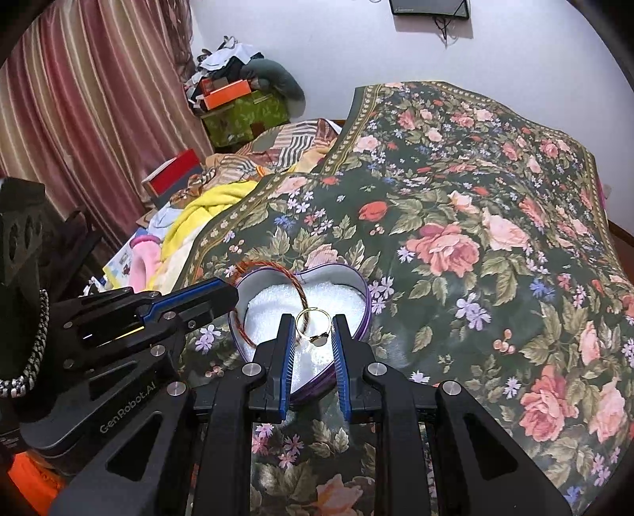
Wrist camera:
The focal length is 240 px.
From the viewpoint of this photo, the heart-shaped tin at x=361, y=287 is 16.3 cm away.
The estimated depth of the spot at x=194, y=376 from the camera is 16.9 cm.
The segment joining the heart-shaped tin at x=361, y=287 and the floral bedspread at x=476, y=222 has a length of 13.5 cm.
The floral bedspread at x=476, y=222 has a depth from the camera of 18.9 cm.
